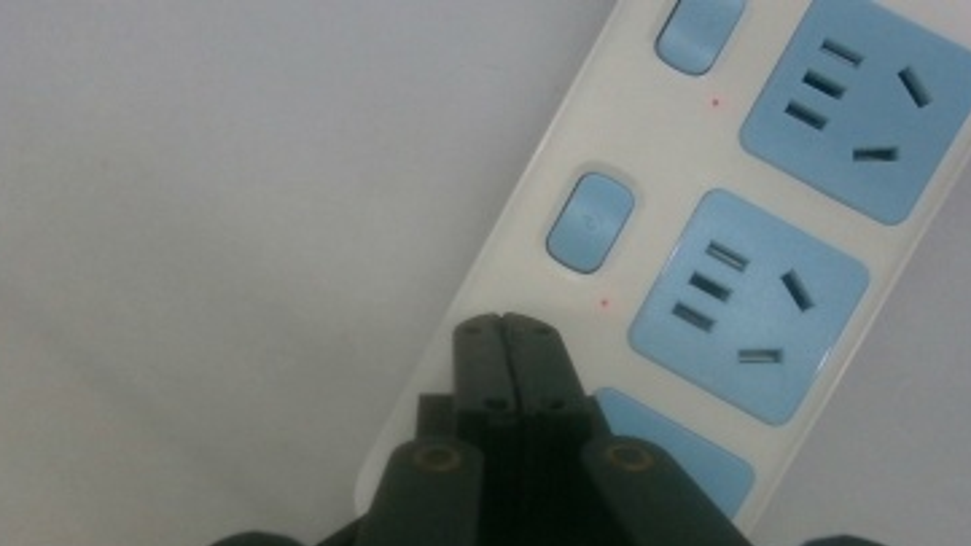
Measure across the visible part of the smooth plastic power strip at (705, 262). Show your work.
True span: about 6.9 cm
Opposite edges: (531, 166), (855, 346)
Span in pixels = sqrt((855 - 531)^2 + (346 - 166)^2) = 371 px
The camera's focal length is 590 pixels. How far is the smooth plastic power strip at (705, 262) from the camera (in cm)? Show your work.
Depth = focal length * true span / span in pixels = 590 * 6.9 / 371 = 11.0 cm
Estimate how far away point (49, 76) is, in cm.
14.6
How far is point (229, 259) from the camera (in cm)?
14.4
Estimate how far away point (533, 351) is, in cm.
8.6
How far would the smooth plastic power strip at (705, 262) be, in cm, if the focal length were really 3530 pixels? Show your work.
Depth = focal length * true span / span in pixels = 3530 * 6.9 / 371 = 65.7 cm
